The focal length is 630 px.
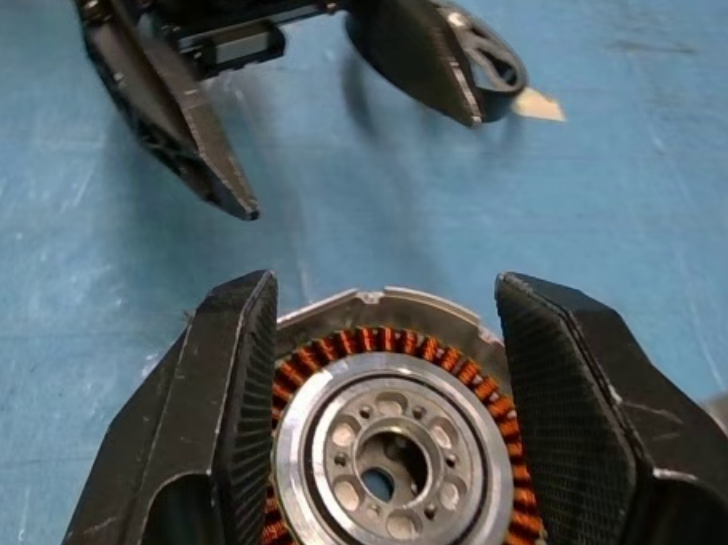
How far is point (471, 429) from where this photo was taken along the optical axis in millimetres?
171

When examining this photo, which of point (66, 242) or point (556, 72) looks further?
point (556, 72)

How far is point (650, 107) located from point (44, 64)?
286 mm

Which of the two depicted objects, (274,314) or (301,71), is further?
(301,71)

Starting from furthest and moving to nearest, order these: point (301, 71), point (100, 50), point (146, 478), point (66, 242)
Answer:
1. point (301, 71)
2. point (66, 242)
3. point (100, 50)
4. point (146, 478)

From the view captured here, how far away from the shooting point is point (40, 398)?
17.5 centimetres

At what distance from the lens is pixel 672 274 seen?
0.26m

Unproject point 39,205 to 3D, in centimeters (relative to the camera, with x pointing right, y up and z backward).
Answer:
(-11.2, 2.3, -20.7)

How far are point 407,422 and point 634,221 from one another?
158mm

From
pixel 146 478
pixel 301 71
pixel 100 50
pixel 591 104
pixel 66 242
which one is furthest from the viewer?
pixel 591 104

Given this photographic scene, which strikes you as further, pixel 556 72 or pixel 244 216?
pixel 556 72

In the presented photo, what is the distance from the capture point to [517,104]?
0.29 metres

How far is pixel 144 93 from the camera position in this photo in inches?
6.21

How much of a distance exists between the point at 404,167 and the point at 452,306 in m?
0.09

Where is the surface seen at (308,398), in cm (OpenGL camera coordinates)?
(-1.5, -3.3, -16.3)

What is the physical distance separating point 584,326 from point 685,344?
0.19 meters

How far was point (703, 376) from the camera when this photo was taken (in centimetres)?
23.5

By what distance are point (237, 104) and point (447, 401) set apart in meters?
0.15

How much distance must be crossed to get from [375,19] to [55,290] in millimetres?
145

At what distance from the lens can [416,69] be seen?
0.21m

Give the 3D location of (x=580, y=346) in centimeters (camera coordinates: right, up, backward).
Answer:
(2.6, -0.9, -7.7)

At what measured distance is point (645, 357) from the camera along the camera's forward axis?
3.00 inches

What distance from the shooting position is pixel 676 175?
295 millimetres
